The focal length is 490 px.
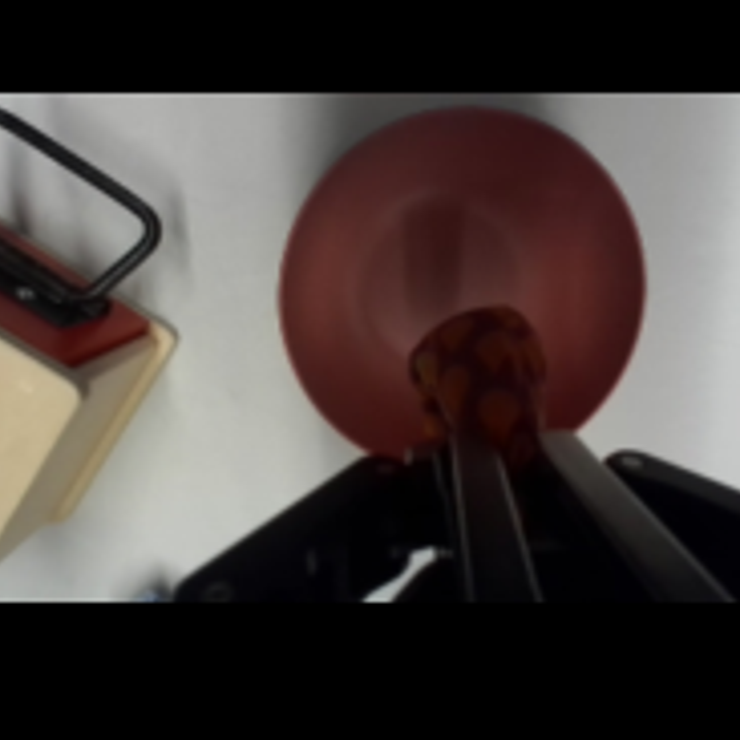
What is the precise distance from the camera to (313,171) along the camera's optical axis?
0.274 m

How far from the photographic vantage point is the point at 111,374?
240 mm

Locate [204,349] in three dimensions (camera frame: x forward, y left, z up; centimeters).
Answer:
(30.0, 10.1, 1.3)

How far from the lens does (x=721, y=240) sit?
0.280 meters

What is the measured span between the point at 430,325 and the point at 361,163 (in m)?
0.102

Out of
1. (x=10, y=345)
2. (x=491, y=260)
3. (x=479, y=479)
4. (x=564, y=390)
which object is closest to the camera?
(x=479, y=479)

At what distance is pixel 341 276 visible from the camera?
0.278 meters

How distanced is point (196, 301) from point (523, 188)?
0.647ft

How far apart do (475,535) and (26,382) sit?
0.630 feet

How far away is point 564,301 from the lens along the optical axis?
0.903 feet

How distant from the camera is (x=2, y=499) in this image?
206mm

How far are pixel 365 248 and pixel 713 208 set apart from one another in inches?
7.95

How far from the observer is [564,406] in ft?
0.841

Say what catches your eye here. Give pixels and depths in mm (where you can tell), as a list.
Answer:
- tan box (22,402): 197 mm
- red ball (479,357)
- pink bowl (467,268): 284 mm

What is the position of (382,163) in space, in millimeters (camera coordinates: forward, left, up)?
(241, -6, 103)

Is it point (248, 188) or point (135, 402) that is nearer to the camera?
point (248, 188)

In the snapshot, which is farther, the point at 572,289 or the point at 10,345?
the point at 572,289

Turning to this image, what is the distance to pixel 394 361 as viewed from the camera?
0.968 ft
